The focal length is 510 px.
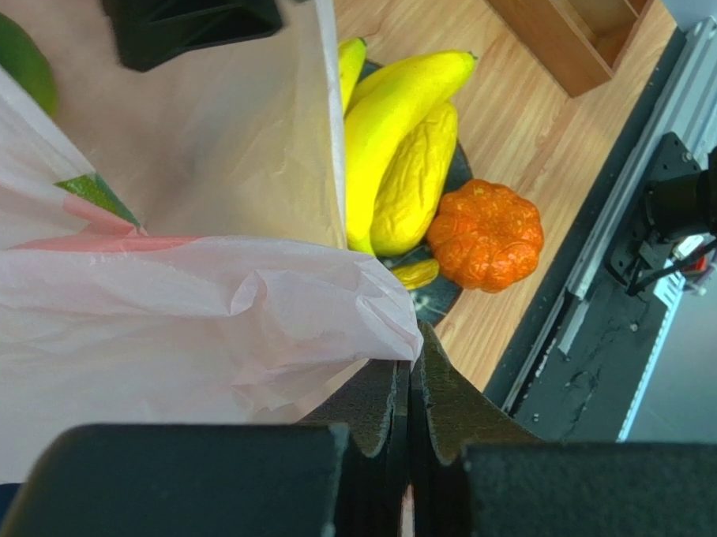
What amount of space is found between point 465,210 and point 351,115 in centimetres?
9.7

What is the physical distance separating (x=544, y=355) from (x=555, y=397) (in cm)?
3.9

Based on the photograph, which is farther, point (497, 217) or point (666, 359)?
point (666, 359)

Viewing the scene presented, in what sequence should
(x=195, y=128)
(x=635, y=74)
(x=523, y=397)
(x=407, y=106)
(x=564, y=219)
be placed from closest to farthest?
(x=407, y=106), (x=195, y=128), (x=523, y=397), (x=564, y=219), (x=635, y=74)

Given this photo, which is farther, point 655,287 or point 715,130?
point 715,130

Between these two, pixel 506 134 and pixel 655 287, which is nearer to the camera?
pixel 506 134

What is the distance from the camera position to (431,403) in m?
0.089

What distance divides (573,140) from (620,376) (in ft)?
0.769

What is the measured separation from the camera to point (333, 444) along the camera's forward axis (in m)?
0.036

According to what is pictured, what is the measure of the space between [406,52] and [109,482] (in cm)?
42.9

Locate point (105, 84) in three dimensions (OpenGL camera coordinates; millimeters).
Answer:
(-150, 110, -322)

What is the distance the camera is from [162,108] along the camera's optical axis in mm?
334

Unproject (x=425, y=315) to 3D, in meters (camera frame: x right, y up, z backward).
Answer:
(0.049, -0.034, -0.368)

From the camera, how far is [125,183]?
321 mm

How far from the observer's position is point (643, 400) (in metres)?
0.478

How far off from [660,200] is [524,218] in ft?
0.812

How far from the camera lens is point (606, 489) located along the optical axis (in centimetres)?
3.1

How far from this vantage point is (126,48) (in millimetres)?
212

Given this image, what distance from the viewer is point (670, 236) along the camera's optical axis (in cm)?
48.9

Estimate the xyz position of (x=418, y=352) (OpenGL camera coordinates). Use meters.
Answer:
(0.014, -0.020, -0.118)

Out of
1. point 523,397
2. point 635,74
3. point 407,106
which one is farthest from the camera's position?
point 635,74

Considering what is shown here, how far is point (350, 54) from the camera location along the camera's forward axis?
12.19 inches

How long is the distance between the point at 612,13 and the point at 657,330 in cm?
32.3
